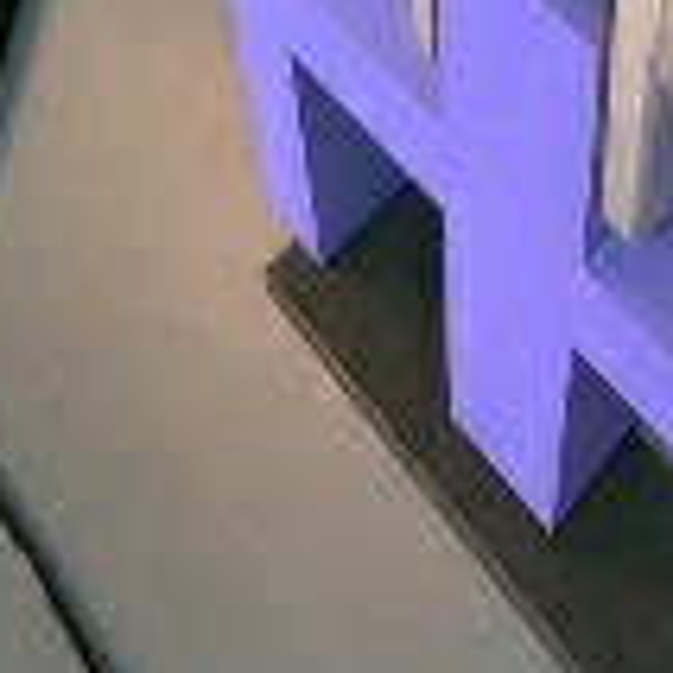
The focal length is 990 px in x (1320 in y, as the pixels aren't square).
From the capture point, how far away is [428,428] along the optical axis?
0.217 metres

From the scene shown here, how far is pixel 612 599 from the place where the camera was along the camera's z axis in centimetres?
19.9

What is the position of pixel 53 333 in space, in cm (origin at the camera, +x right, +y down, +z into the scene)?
(-9.2, -0.1, 35.0)

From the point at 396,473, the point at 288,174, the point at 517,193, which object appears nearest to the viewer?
the point at 517,193

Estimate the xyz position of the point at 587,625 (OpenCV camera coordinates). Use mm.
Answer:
(51, 44, 197)

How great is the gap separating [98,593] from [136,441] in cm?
4.6

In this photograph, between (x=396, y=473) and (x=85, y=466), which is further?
(x=85, y=466)

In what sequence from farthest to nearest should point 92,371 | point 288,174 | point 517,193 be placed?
point 92,371 > point 288,174 > point 517,193

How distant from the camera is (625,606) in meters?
0.198

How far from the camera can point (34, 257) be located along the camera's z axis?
0.353 metres

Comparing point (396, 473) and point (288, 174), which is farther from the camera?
point (396, 473)

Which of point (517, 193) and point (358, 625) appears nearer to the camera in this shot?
point (517, 193)

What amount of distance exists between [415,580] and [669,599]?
0.083 m

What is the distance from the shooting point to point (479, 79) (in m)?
0.148

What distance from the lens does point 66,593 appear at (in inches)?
14.10

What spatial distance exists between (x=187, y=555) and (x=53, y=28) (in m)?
0.135

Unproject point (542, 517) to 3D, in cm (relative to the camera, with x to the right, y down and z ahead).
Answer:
(4.3, 2.8, 20.2)

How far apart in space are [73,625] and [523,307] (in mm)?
237

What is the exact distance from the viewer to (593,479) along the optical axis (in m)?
0.210

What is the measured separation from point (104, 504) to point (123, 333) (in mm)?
45

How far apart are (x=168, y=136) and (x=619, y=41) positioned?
0.212m

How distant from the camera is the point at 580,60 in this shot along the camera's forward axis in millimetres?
126

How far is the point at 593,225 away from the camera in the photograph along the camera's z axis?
14.5 centimetres
